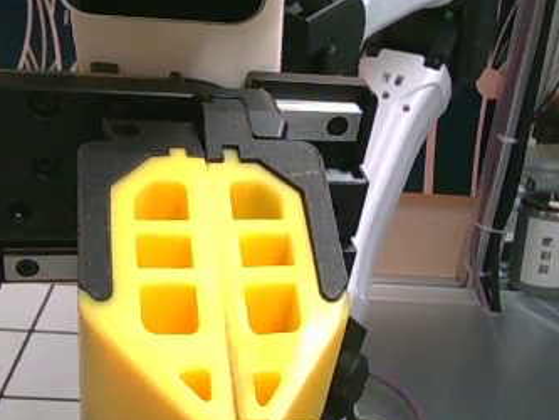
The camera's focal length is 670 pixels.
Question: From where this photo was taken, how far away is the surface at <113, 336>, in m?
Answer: It's about 0.110 m away.

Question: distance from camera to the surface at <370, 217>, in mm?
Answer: 456 mm from the camera.

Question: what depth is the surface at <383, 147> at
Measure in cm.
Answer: Around 46.8 cm.

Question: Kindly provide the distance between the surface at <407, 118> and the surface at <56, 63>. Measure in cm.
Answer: Roughly 41.6 cm in a straight line.

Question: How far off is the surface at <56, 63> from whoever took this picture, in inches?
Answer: Estimated at 27.8 in.

